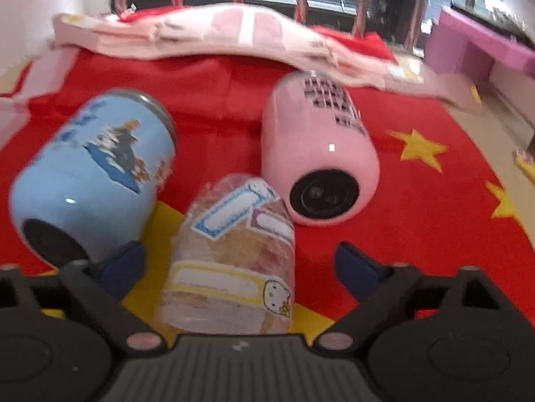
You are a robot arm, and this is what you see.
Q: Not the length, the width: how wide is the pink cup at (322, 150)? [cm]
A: 7.5
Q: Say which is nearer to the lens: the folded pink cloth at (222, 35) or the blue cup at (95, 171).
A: blue cup
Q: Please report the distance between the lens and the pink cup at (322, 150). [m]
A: 0.191
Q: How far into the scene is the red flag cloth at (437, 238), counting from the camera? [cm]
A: 22.6
